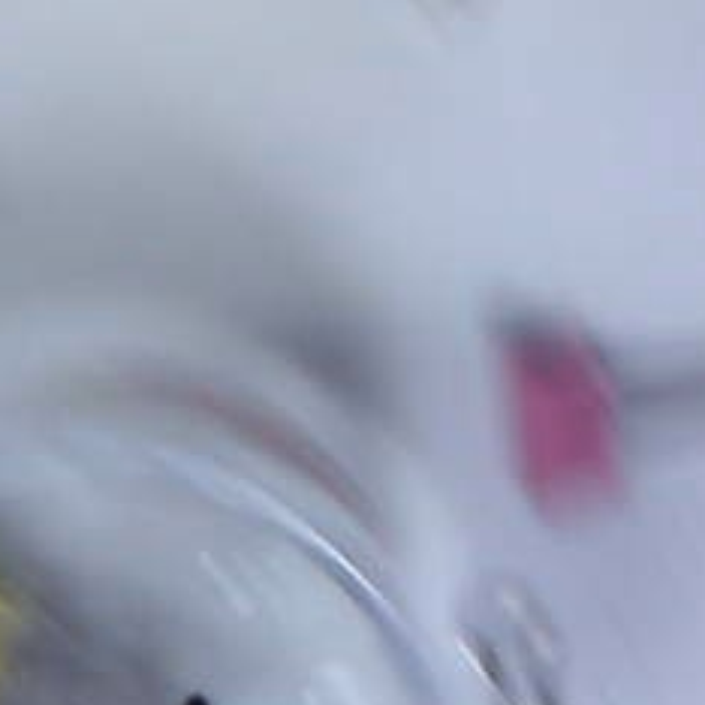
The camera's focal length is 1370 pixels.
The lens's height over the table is 0.231 m.
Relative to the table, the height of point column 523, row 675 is 0.000 m.
